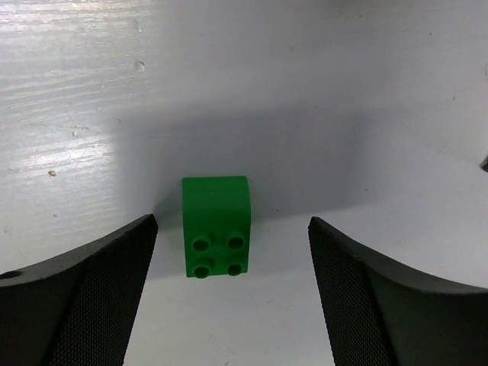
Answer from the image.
What length does the green brick have in m? Answer: About 0.049 m.
Would the green brick make it through a 0.04 m-wide passage? Yes or no? Answer: Yes.
Not the pixel distance, the real one: how far is the desk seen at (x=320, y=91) from the green brick seen at (x=215, y=208) in m? Answer: About 0.071 m.
